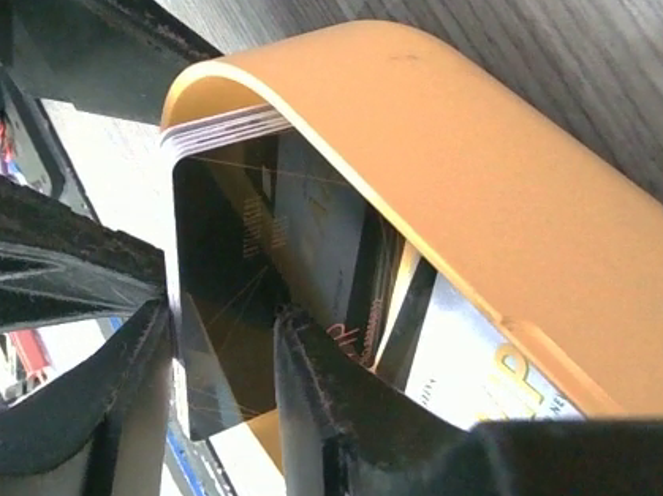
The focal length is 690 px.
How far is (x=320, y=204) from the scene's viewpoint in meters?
0.131

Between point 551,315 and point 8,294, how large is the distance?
0.122 meters

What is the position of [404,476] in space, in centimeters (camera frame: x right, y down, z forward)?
(0.4, 1.4, 4.4)

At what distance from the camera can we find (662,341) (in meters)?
0.084

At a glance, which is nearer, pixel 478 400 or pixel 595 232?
pixel 595 232

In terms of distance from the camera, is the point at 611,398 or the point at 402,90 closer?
the point at 611,398

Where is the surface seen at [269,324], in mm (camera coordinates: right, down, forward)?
(-13, 16, 143)

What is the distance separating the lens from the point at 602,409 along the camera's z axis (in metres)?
0.076

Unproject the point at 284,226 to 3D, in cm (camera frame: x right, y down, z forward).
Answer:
(-0.9, -0.4, 12.9)

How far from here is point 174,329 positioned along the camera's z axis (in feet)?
0.427

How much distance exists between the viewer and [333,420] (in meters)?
0.082

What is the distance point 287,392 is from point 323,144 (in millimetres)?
42

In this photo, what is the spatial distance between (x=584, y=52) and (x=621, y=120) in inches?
0.47

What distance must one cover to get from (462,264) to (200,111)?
0.065 m

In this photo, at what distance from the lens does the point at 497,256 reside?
8.7cm

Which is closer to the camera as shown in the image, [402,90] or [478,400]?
[402,90]

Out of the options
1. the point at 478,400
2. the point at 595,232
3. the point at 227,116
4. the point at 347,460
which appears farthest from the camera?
the point at 478,400

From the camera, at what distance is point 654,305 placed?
0.087 meters

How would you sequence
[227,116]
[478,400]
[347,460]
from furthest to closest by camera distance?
[478,400], [227,116], [347,460]

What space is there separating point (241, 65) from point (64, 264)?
56mm

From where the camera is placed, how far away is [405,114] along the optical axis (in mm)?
103

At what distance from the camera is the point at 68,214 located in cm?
12.6

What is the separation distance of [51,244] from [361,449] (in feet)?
0.259
